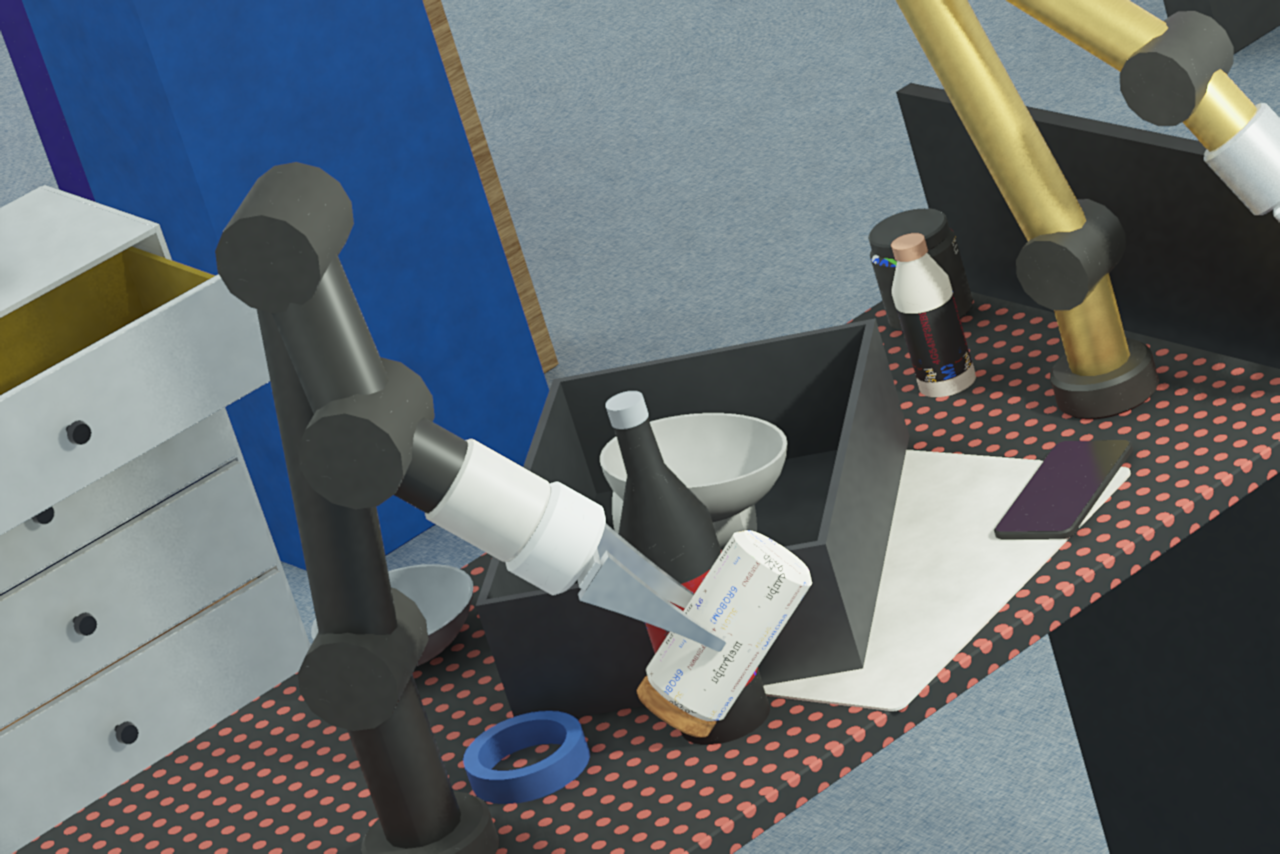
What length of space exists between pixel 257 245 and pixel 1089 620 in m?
1.406

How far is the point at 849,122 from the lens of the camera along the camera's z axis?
23.183 feet

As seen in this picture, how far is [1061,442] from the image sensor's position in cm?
409.2

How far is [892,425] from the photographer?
4.140 m

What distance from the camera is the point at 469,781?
3.879m

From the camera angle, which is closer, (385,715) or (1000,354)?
(385,715)

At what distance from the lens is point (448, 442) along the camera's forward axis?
3.525 metres

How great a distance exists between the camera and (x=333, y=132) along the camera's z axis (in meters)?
6.032

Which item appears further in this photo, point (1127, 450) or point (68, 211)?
point (68, 211)

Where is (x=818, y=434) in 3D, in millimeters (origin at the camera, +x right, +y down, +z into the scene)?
(159, 7, 4207)

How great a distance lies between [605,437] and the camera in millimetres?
4240

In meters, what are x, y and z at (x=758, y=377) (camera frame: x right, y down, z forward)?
(0.105, -0.044, 4.188)

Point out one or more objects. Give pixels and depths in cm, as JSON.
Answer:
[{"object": "bottle", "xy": [930, 320], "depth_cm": 422.4}]

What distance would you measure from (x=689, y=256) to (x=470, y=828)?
3116 mm

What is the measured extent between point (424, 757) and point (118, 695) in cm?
182.5

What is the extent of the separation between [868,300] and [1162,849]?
1.867 meters

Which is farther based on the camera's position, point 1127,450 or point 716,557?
point 1127,450

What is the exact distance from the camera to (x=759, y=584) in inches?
140.23
